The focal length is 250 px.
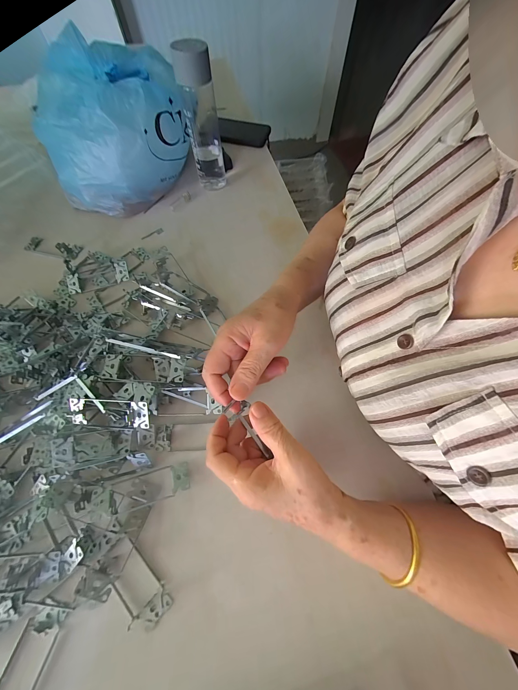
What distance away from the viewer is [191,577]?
0.277m

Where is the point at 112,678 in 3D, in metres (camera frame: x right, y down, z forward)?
(-0.141, 0.322, 0.244)

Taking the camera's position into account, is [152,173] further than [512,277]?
Yes

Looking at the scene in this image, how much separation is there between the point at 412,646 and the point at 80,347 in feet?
1.725

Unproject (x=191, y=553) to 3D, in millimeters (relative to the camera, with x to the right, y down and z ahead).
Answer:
(-76, 237, 287)

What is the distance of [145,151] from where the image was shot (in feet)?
1.449

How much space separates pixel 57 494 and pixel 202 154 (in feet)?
2.001

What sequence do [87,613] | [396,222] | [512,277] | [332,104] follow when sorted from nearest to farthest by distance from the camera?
[512,277]
[396,222]
[87,613]
[332,104]

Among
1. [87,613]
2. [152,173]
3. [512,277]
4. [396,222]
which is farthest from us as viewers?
[152,173]

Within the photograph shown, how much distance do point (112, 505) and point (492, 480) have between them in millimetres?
361

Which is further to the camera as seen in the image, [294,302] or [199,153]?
[199,153]

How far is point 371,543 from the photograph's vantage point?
0.223m

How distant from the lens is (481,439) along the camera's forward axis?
170mm

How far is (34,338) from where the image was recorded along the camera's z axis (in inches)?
14.50

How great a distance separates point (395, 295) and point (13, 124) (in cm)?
91.1

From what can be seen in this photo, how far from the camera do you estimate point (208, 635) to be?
25.3 centimetres

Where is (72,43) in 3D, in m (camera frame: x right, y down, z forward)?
(-0.334, -0.538, 0.452)

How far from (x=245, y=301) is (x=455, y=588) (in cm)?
40.1

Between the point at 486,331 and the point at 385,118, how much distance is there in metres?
0.244

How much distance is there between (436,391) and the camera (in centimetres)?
18.8

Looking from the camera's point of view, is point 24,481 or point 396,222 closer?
point 396,222

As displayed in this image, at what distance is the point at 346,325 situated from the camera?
0.255m

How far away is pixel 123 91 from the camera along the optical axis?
0.417 metres
